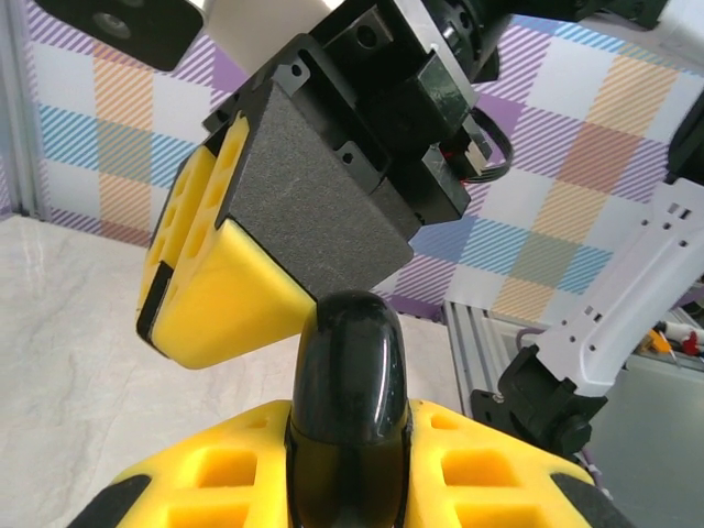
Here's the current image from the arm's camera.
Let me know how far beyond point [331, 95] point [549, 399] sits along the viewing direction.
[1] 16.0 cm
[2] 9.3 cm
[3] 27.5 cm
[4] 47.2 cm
3
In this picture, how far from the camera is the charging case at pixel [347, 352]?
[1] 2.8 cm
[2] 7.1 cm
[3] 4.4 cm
2
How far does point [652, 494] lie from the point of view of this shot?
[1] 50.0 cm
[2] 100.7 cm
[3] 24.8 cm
1
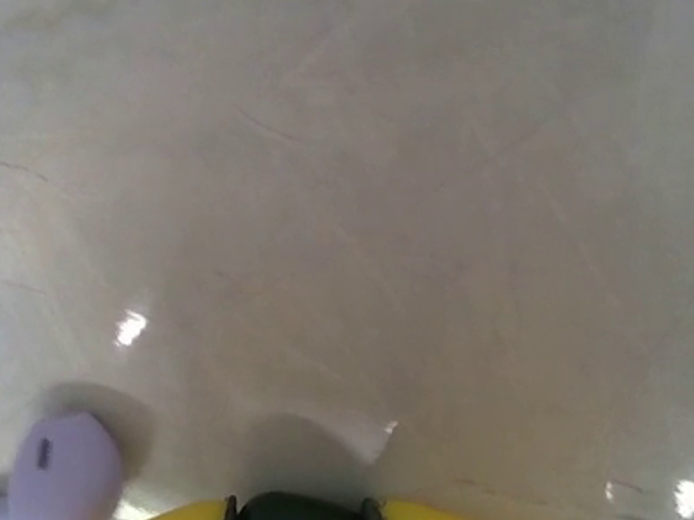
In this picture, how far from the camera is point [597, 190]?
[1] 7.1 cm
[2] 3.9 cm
1
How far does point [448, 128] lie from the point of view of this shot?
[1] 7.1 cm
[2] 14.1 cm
1
